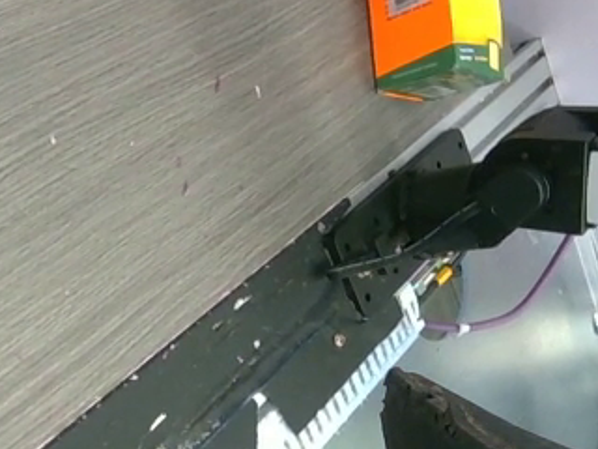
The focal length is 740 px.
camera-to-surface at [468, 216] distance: 20.2 in
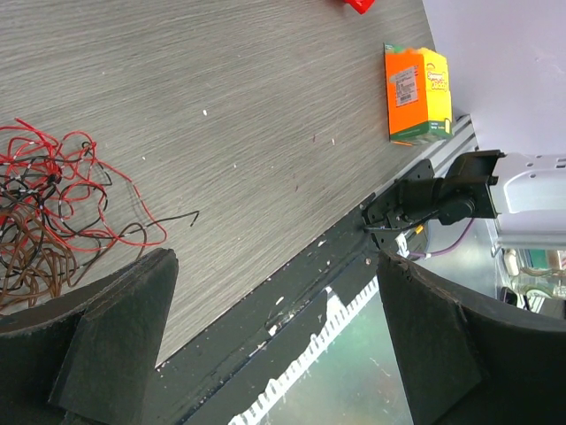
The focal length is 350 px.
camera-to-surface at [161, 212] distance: 12.7 in
